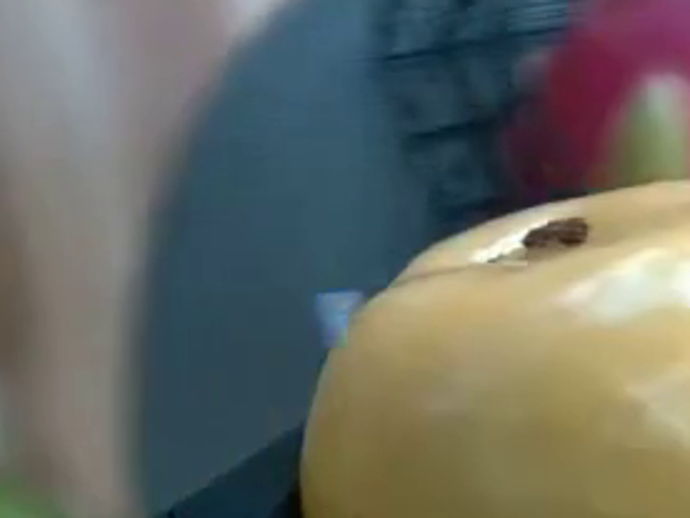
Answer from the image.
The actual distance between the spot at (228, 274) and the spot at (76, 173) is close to 5.2 centimetres.
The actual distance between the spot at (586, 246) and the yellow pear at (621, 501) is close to 2.6 centimetres.
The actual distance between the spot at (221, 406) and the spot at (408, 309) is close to 18.5 centimetres.
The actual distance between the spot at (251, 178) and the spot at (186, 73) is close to 3.9 centimetres.
